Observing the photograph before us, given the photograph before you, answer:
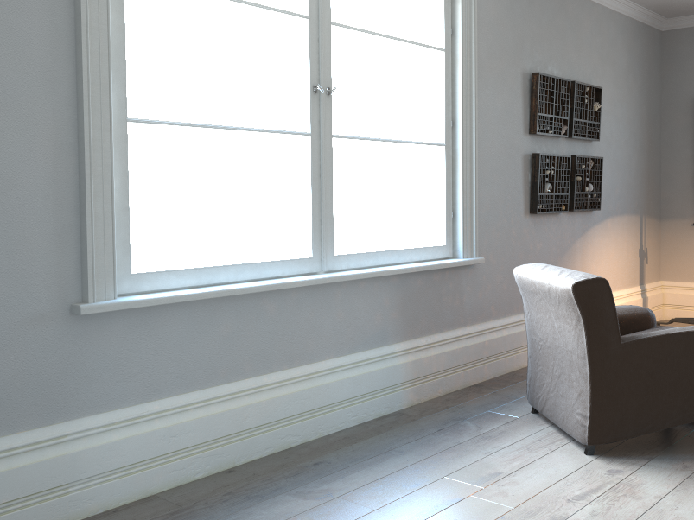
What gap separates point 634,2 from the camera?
618cm

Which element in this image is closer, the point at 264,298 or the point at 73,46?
the point at 73,46

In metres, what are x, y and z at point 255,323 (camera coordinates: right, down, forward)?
(-0.41, 0.28, 3.44)

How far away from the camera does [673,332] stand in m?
3.36

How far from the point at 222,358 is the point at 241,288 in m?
0.31

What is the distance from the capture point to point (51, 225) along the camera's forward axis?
8.92 ft

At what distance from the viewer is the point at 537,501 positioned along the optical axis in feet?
9.51

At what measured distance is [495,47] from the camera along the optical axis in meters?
4.81

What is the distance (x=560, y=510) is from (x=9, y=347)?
6.63 feet

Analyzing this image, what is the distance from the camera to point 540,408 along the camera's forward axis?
3.88 metres

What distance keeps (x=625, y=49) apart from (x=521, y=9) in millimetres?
1721

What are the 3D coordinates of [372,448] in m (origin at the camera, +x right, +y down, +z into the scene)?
(0.12, 0.86, 3.54)

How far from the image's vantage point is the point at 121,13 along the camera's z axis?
2914 mm

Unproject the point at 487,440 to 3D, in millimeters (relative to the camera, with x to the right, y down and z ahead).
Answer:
(664, 848, 3631)

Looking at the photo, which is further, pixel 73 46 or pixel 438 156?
pixel 438 156

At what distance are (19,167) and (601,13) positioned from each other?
15.8ft

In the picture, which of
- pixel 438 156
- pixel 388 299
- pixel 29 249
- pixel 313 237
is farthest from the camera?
pixel 438 156

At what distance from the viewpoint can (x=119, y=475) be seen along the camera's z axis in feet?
9.60

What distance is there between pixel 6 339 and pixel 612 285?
4.94m

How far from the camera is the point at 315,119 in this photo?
371 centimetres

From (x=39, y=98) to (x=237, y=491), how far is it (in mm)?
1645

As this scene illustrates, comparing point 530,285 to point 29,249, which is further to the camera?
point 530,285

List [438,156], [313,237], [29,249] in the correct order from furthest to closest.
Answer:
[438,156]
[313,237]
[29,249]
